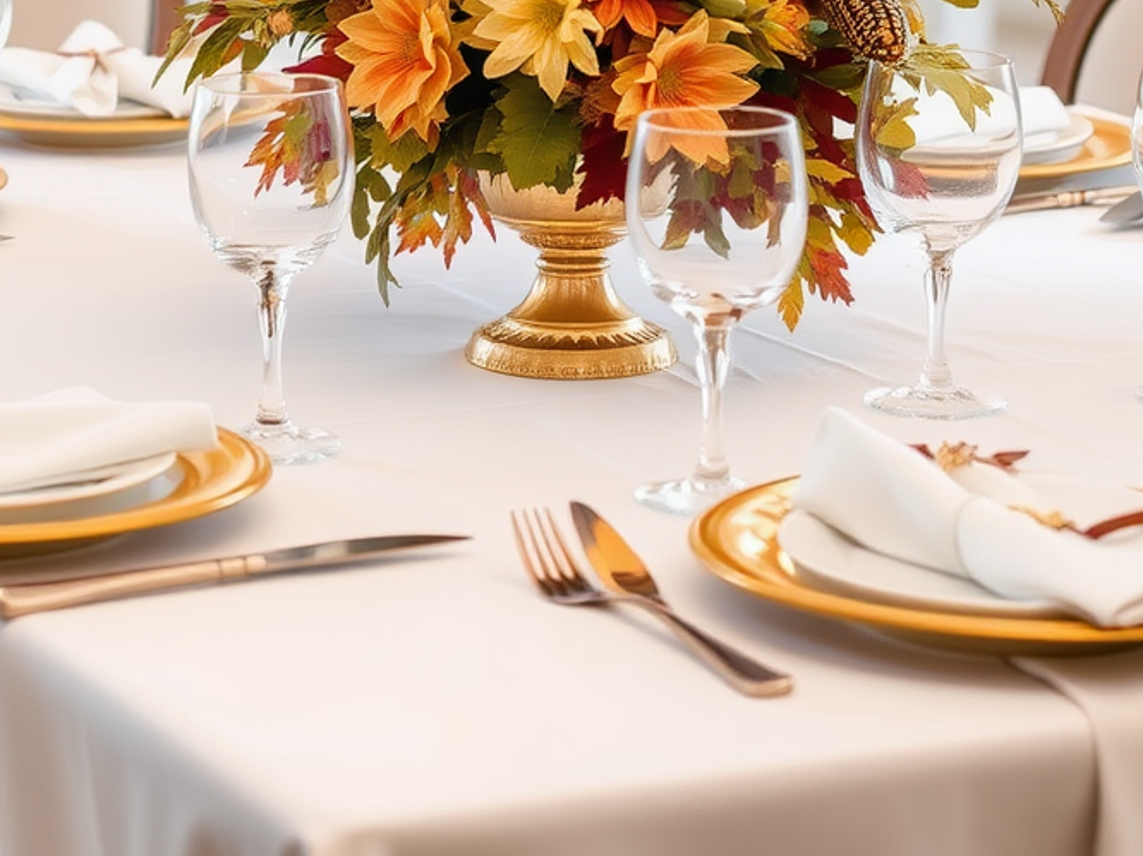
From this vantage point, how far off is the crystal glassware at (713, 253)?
Its depth is about 2.15 m.
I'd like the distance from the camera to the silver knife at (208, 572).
It's about 2.13 m away.
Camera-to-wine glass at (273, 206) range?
Maybe 2.26 m.
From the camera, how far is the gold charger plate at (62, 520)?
Somewhere near 2.17 m.
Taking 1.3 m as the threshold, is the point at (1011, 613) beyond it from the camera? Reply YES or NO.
YES
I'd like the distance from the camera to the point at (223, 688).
Its depth is about 2.00 m.
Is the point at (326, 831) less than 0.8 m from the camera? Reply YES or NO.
NO
